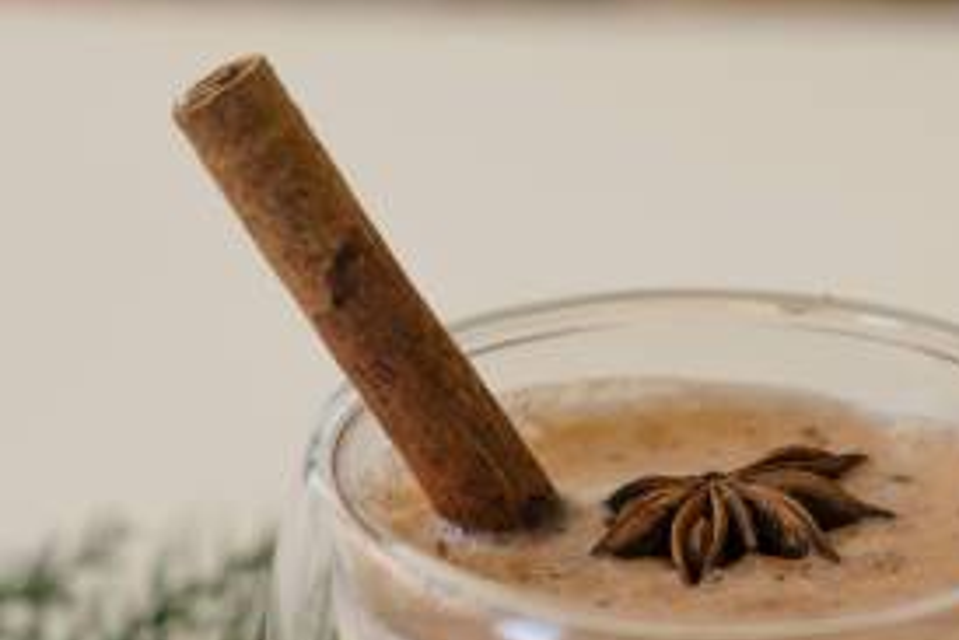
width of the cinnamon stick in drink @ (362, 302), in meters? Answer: Roughly 0.01 m.
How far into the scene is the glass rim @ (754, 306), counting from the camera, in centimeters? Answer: Roughly 43 cm.
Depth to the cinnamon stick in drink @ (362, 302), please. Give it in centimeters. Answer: Roughly 40 cm.
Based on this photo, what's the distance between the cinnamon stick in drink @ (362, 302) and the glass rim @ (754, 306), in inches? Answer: Roughly 2 in.
